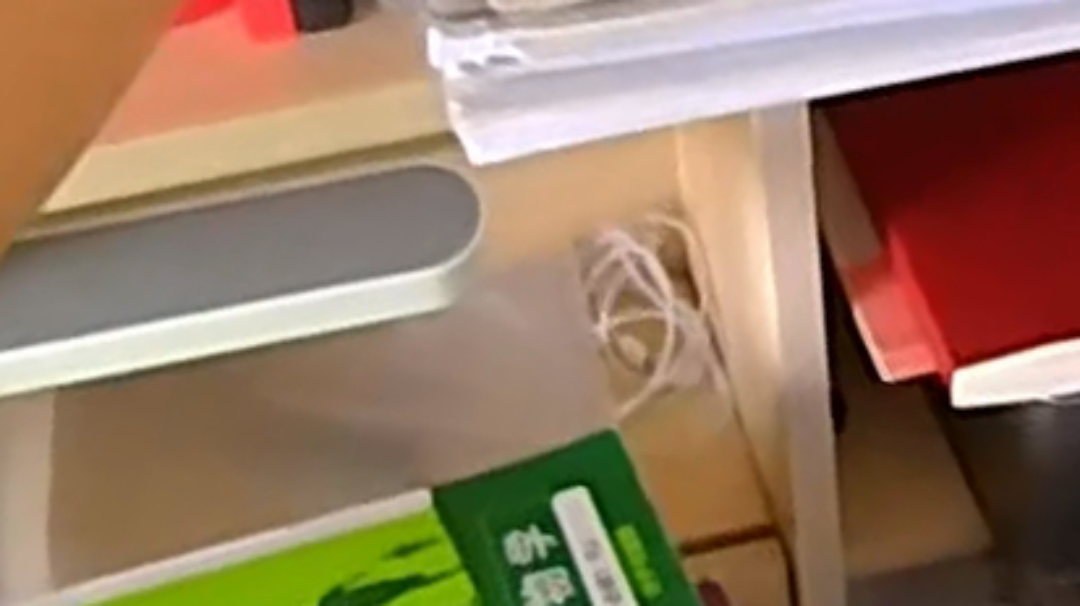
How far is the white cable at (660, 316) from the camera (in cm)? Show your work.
Endpoints: (625, 224), (671, 398)
Real span ≈ 6.7 cm
Span in the image = sqrt((671 - 625)^2 + (398 - 224)^2) = 180 px
Focal length ≈ 1850 px
Distance = focal length * real span / span in the image = 1850 * 6.7 / 180 = 68.9 cm
